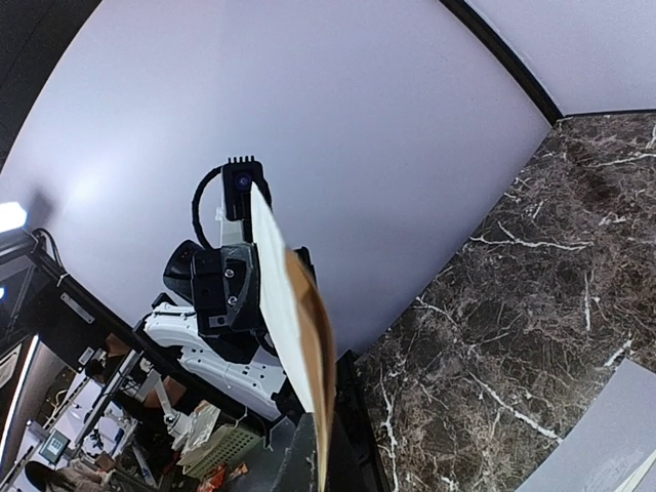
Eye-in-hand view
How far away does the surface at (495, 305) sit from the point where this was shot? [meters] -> Around 0.474 m.
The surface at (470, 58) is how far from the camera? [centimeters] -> Around 62.8 cm.
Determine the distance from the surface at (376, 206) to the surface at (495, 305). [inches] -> Around 12.0 in.
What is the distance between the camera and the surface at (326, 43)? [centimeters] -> Around 60.2 cm.
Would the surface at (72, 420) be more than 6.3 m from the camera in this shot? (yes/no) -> No.
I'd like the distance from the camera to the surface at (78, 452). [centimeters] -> Around 232.0 cm.
